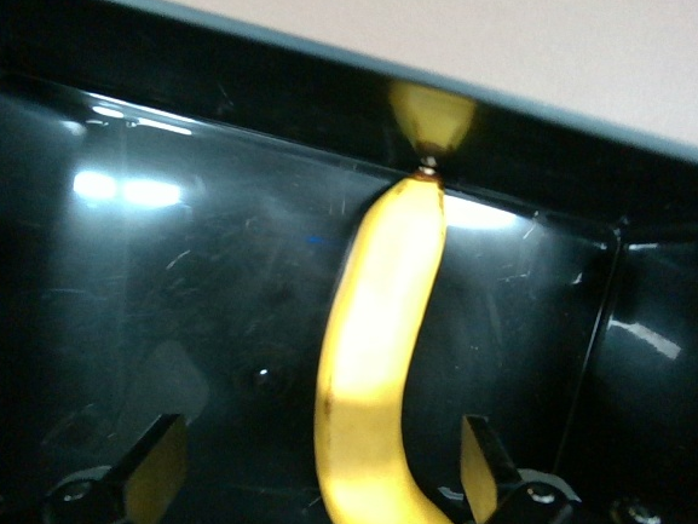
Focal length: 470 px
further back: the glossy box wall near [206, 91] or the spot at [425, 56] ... the spot at [425, 56]
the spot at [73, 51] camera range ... 6 inches
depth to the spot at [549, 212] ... 9 inches
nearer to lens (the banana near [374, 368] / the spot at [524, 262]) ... the banana near [374, 368]
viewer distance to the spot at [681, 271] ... 7 inches
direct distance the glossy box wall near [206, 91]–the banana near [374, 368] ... 5 inches
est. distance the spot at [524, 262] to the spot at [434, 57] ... 4 inches
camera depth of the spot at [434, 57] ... 8 inches
